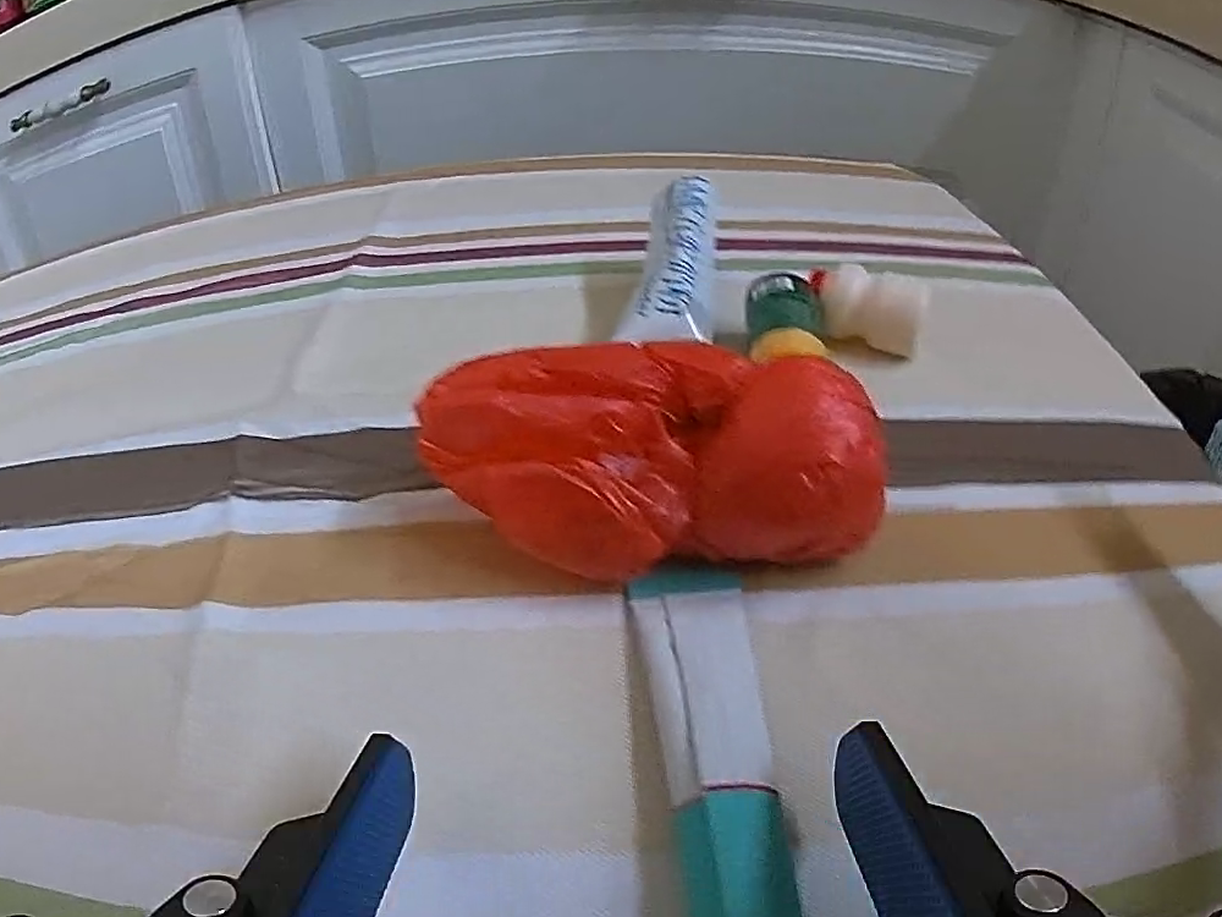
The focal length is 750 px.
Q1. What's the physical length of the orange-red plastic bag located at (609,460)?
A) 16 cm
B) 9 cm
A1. B

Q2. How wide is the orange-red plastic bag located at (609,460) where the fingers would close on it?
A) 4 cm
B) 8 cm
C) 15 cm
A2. A

